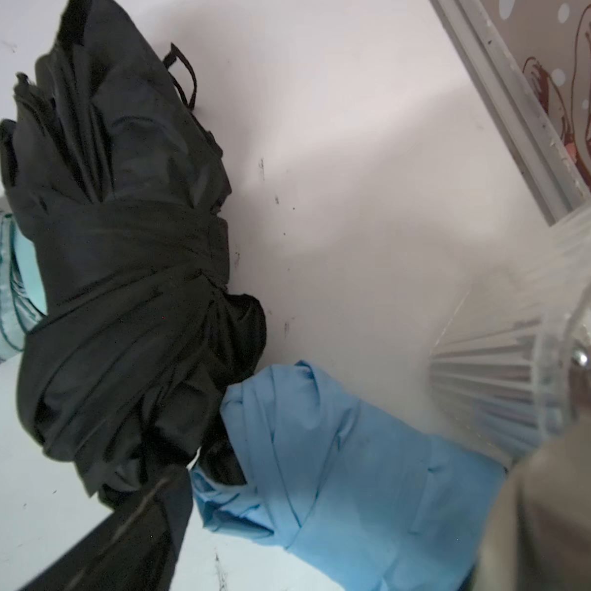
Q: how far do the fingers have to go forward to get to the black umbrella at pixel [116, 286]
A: Around 0.039 meters forward.
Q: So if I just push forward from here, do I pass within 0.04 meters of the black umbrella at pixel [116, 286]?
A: No
